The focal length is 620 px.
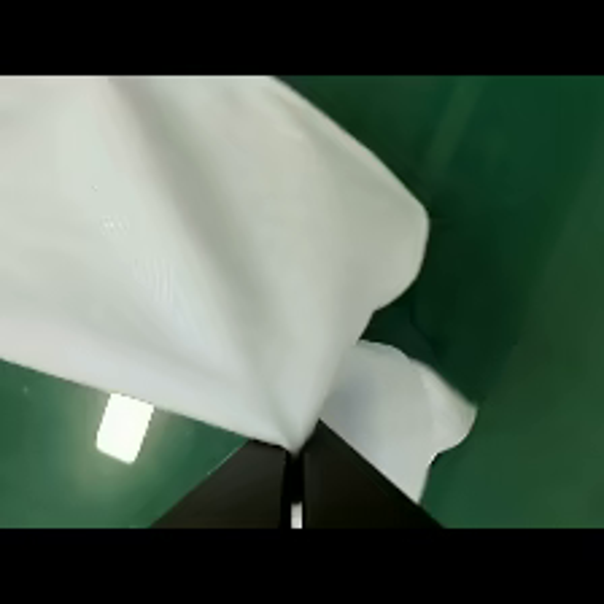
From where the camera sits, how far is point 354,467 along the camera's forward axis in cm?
12.9

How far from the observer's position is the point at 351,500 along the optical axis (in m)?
0.113

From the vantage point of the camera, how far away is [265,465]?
0.130 m

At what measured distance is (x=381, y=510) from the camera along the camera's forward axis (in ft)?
0.356

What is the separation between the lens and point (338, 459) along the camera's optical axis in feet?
0.438

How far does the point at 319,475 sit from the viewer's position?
0.420 feet

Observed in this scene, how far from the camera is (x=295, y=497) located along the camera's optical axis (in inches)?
5.93

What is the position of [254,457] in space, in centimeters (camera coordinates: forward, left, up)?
(13.5, 0.2, -2.6)

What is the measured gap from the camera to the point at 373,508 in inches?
4.33

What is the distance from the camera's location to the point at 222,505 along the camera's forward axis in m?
0.111
